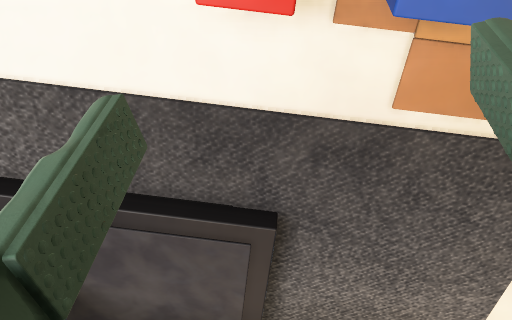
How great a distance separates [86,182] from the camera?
0.122 metres

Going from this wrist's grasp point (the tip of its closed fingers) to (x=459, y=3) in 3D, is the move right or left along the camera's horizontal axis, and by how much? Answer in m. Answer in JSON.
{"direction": "right", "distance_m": 0.101}

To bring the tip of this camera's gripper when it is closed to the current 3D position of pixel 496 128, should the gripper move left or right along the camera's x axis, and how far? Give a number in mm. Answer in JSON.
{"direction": "right", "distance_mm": 50}

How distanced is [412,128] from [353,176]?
6.1 cm

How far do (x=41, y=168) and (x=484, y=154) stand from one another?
0.333 m

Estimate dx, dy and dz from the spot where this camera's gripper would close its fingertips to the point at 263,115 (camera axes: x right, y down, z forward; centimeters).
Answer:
(-0.5, -1.3, 20.9)

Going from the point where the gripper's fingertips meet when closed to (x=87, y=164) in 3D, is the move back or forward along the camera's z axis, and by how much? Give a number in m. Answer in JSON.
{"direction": "back", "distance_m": 0.021}

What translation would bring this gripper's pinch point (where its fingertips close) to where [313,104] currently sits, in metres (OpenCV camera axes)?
(0.032, -0.021, 0.204)

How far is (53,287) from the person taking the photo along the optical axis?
104 mm

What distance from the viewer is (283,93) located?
13.56 inches

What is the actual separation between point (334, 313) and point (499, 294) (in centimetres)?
16.2

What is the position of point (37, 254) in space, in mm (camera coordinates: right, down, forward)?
(-47, 20, 101)

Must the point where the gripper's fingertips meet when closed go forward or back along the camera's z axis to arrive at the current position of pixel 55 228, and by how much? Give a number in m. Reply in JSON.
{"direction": "back", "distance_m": 0.037}

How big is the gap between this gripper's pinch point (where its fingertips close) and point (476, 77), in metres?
0.053

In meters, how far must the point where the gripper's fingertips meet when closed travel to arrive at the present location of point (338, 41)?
0.189

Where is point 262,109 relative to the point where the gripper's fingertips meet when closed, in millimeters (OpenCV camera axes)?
(-6, -18, 210)

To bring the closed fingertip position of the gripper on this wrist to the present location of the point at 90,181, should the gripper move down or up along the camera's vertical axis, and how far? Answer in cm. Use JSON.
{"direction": "down", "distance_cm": 2.7}

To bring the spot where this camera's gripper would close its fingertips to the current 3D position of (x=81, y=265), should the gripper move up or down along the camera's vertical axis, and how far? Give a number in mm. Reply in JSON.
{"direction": "down", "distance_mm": 47}

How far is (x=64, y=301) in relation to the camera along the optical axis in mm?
106

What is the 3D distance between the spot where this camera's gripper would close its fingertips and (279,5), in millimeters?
124
